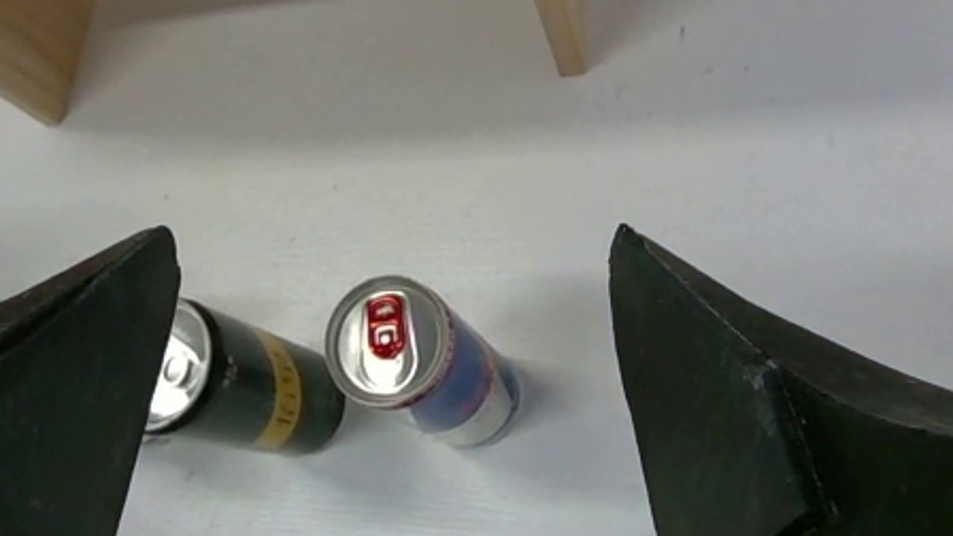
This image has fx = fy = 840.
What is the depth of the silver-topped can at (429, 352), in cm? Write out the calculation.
Real size ≈ 4.2 cm
Opposite edges: (401, 410), (451, 309)
Size in the image = √((451 - 401)² + (410 - 309)²) = 113 px
Depth = focal length · real size / size in the image = 840 · 4.2 / 113 = 31.2 cm
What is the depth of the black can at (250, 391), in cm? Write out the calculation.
Real size ≈ 5.0 cm
Opposite edges: (237, 444), (267, 331)
Size in the image = √((267 - 237)² + (444 - 331)²) = 117 px
Depth = focal length · real size / size in the image = 840 · 5.0 / 117 = 35.9 cm
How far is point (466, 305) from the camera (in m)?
0.460
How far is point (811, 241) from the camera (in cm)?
41.7
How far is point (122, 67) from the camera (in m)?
0.622
